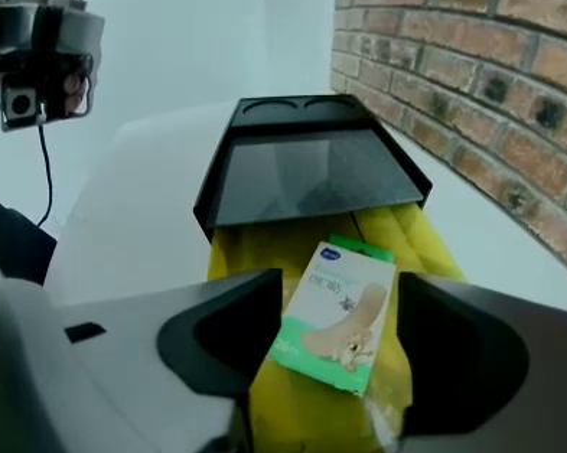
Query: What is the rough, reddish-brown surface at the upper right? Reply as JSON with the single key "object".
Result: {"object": "brick wall"}
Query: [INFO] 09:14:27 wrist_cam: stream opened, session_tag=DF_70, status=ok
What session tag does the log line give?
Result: DF_70
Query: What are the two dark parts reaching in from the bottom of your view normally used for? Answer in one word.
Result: Gripping
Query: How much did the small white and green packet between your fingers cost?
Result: I can't tell its price from the photo.
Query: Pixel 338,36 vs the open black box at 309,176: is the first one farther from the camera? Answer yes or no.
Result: Yes
